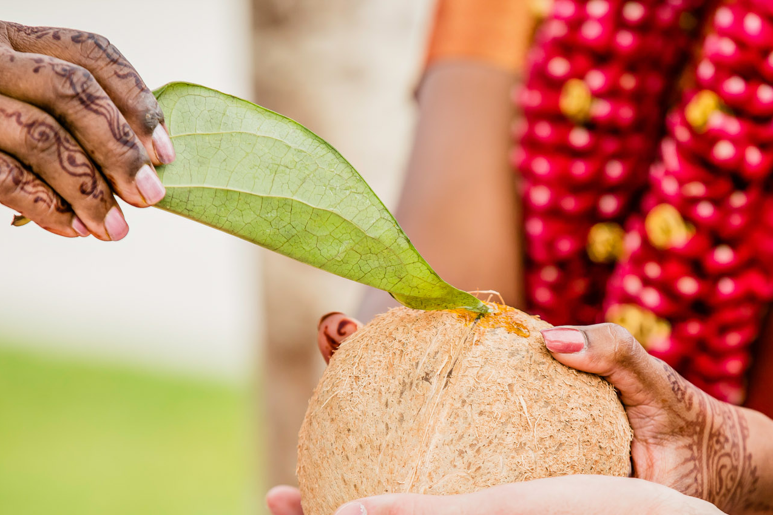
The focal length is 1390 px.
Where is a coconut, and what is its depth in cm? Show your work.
Pixel: (448, 425)
Edge pixels: (297, 471), (605, 381)
Size in pixels = sqrt((605 - 297)**2 + (471 - 381)**2) = 321 px
Actual size ~ 10.7 cm
Depth = focal length * actual size / size in pixels = 1390 * 10.7 / 321 = 46.3 cm
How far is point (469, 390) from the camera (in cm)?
45.7
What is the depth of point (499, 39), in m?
0.691
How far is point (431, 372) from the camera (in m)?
0.464
